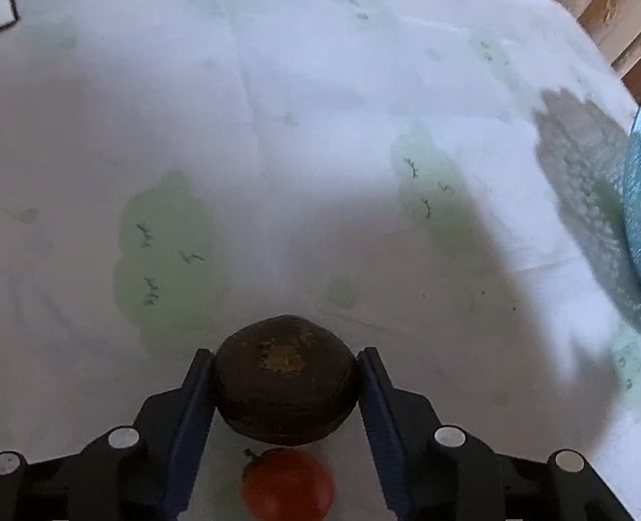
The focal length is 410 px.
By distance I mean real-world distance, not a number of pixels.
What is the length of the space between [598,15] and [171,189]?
3.172 ft

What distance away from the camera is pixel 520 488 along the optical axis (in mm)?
67

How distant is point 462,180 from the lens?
0.198 metres

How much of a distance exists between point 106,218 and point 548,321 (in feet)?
0.669

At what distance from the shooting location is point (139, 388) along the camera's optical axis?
12.0 cm

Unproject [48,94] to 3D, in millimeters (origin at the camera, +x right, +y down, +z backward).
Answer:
(-124, -77, -148)

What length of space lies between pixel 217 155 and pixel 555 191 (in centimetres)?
19.8

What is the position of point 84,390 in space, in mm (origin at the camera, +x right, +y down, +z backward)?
(-76, 43, -114)

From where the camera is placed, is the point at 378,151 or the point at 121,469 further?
the point at 378,151

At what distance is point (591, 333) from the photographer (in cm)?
19.0

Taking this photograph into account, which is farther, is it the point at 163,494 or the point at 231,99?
the point at 231,99

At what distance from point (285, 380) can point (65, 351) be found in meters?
0.076

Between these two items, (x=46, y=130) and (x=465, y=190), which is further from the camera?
(x=465, y=190)

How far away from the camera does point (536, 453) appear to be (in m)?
0.154

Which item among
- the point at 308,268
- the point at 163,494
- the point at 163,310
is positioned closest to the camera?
the point at 163,494

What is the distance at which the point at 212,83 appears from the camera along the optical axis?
0.176m

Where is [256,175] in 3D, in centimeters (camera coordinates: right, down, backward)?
(-2.6, -3.4, -16.3)

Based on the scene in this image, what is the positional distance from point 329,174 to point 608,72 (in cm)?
43.5

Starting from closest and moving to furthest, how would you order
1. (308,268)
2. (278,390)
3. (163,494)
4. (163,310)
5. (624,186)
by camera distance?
(163,494) → (278,390) → (163,310) → (308,268) → (624,186)

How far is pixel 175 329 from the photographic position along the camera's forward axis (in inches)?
5.19

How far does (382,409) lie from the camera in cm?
9.0

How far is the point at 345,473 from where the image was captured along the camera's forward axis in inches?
5.10

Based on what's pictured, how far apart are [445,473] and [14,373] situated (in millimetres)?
132
